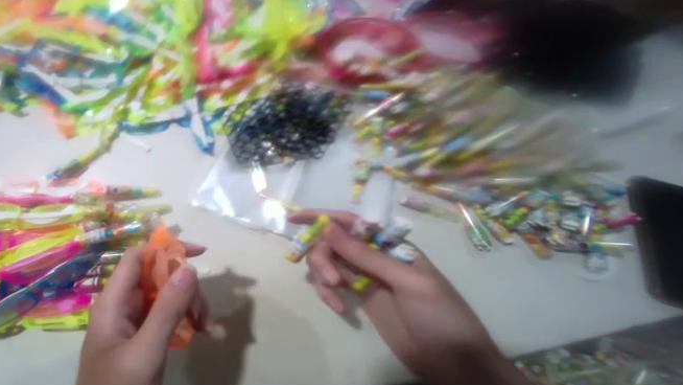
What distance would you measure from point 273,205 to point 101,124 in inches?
9.38

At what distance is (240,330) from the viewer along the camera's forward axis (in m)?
0.325

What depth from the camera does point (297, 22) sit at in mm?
397

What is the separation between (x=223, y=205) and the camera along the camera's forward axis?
35.9 cm

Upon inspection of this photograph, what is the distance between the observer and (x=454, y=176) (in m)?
0.456

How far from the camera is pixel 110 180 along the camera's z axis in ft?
0.994

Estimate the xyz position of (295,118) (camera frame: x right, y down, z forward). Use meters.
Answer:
(-0.046, -0.112, 0.398)

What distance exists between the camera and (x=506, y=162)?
48.7 cm

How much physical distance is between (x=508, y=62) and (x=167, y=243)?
0.535 metres

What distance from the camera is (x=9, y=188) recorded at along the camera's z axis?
0.252 meters

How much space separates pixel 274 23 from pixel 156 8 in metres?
0.169

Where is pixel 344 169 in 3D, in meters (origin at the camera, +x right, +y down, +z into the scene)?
(0.003, -0.036, 0.431)

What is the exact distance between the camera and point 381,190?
43.5cm

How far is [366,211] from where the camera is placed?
1.387 feet

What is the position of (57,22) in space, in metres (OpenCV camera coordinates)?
(-0.357, -0.293, 0.293)
